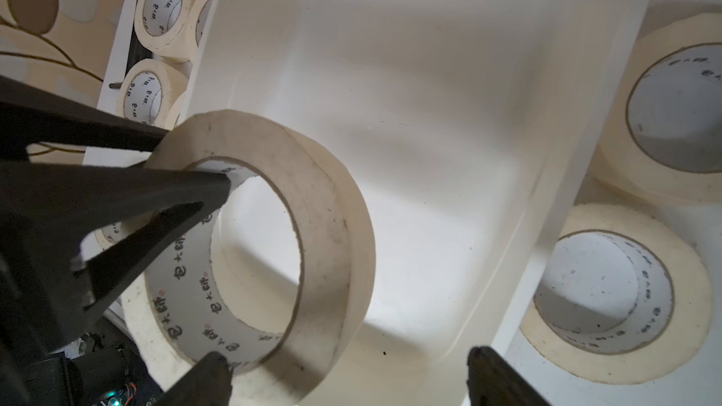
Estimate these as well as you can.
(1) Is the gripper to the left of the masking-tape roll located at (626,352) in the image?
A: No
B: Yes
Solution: B
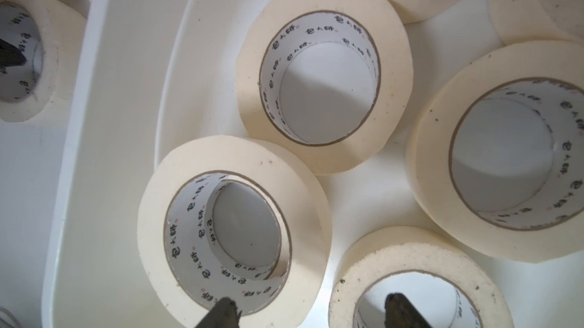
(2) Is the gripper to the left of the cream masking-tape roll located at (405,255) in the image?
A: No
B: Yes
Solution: B
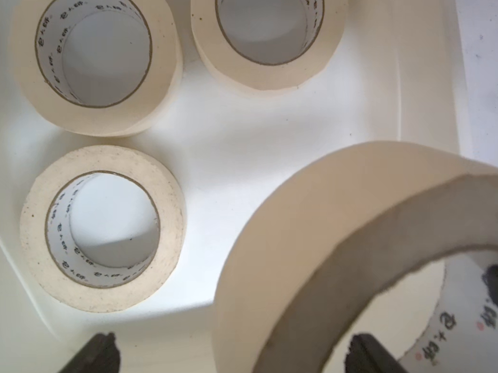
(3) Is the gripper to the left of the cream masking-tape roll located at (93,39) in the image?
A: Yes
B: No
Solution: B
